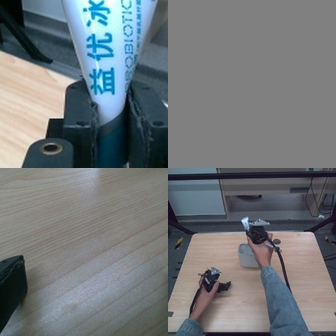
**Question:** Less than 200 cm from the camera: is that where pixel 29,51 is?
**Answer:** Yep.

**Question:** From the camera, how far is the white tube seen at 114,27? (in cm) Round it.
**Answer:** About 9 cm.

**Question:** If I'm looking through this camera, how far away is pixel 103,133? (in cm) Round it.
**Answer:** About 9 cm.

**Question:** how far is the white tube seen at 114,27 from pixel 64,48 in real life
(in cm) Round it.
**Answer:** About 146 cm.

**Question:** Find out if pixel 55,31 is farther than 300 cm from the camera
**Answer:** Nope.

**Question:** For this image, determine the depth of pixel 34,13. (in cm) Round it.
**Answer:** About 166 cm.

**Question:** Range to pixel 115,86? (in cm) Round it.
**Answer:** About 9 cm.

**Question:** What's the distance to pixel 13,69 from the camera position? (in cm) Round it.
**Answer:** About 44 cm.

